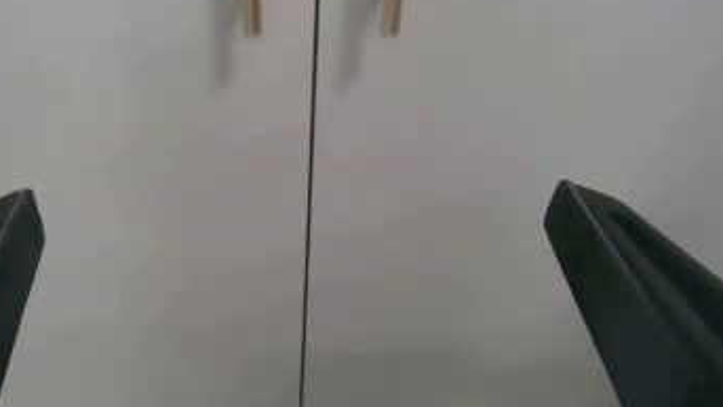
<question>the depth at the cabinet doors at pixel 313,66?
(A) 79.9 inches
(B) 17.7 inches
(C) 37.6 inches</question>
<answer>B</answer>
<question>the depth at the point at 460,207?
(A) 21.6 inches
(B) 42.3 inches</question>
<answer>A</answer>
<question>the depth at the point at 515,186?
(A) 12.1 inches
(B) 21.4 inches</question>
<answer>B</answer>
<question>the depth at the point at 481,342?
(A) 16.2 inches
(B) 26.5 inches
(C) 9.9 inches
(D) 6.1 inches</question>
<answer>B</answer>
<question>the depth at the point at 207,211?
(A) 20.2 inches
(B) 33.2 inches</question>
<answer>A</answer>
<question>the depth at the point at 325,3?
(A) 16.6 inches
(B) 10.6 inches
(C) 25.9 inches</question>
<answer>A</answer>
